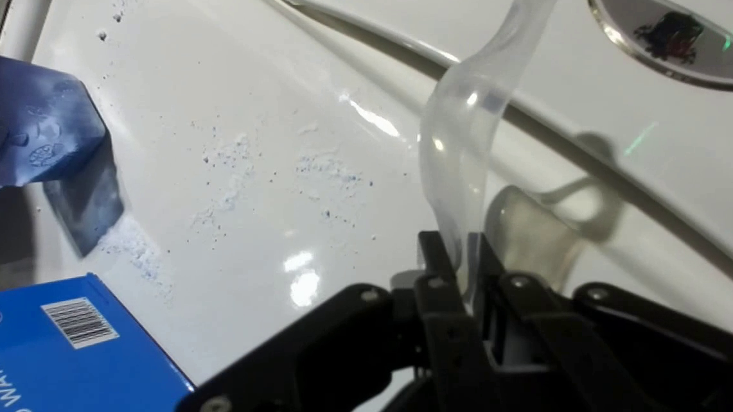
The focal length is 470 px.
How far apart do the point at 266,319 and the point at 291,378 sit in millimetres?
183

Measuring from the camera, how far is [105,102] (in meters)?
0.321

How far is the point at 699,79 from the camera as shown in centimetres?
21.1

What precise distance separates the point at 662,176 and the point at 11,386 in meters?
0.318

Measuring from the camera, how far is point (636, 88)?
216 mm

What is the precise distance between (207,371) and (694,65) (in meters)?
0.307

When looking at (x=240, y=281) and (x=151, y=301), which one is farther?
(x=151, y=301)

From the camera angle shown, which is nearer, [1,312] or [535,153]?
[535,153]

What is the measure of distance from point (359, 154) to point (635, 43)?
140 millimetres

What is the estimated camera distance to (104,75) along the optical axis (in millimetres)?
320

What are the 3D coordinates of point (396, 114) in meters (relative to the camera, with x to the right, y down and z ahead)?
(0.015, -0.044, 0.227)

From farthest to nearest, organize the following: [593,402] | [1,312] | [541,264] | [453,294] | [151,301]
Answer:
1. [151,301]
2. [1,312]
3. [541,264]
4. [453,294]
5. [593,402]

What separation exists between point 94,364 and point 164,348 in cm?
4.4

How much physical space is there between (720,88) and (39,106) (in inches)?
14.39

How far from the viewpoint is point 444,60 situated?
0.237 metres

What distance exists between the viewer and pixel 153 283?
30.8 cm

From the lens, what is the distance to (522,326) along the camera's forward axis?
11.0 centimetres

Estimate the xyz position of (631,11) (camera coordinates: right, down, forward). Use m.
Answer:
(0.127, -0.093, 0.226)

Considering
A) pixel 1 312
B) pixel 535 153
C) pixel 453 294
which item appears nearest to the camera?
pixel 453 294

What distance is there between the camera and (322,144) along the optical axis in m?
0.244

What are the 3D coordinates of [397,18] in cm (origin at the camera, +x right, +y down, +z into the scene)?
(1.7, -9.9, 24.8)

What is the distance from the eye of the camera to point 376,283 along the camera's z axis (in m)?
0.235

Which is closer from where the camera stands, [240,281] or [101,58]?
[240,281]
